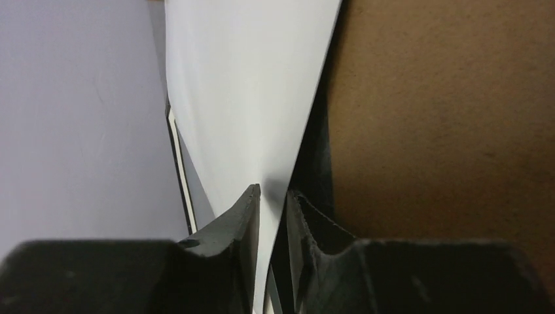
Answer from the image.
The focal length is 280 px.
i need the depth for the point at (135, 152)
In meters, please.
roughly 0.733 m
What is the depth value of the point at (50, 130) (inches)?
roughly 25.9 in
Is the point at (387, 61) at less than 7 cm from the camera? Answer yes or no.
no
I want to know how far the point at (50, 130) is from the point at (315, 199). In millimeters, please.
roughly 762 mm
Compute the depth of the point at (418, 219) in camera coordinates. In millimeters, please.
roughly 86 mm
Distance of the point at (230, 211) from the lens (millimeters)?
roughly 103 mm
